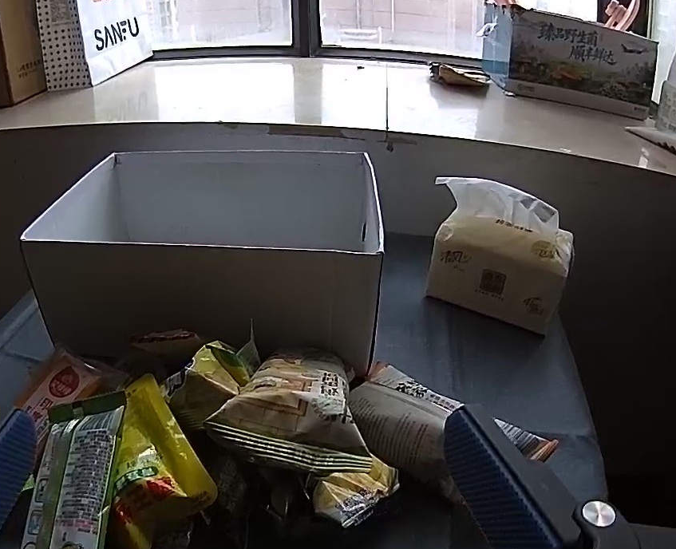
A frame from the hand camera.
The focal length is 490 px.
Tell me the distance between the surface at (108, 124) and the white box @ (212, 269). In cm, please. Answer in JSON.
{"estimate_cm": 36.8}

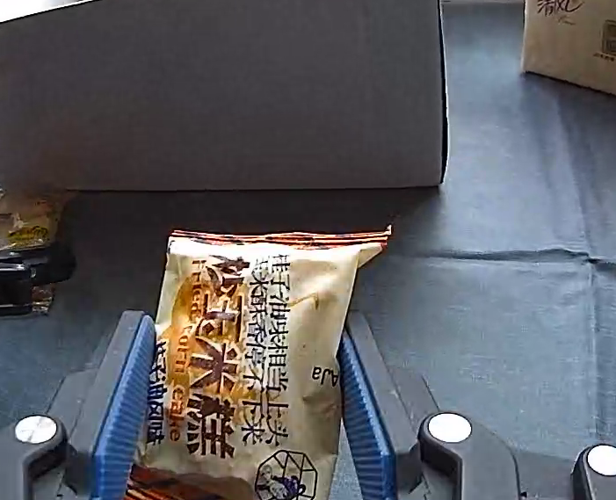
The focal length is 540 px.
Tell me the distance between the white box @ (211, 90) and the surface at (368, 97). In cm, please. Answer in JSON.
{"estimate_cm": 7.4}

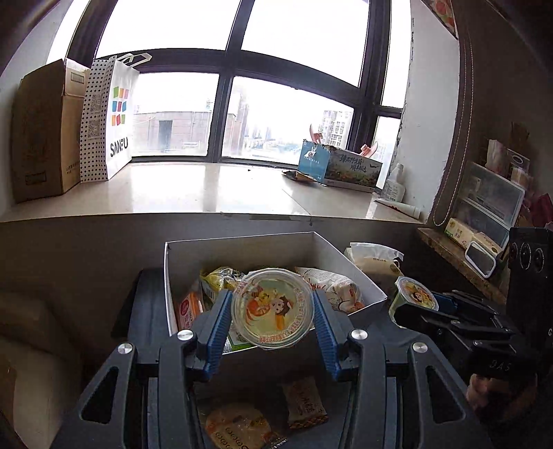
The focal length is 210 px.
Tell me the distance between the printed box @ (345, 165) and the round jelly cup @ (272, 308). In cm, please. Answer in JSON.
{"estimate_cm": 80.0}

